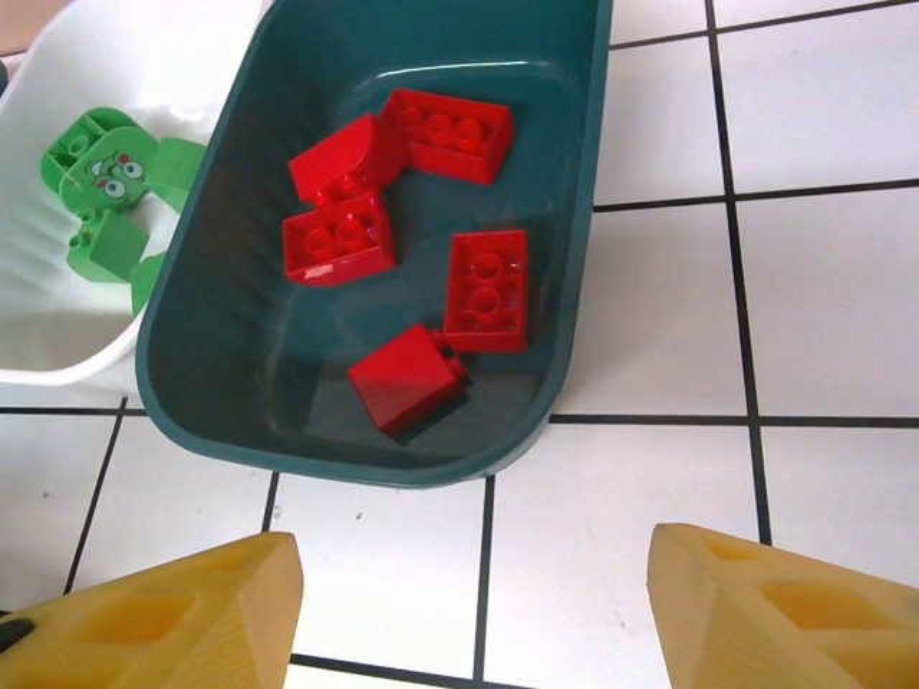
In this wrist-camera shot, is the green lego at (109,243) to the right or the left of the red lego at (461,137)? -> left
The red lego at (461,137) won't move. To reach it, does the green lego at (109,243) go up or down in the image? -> up
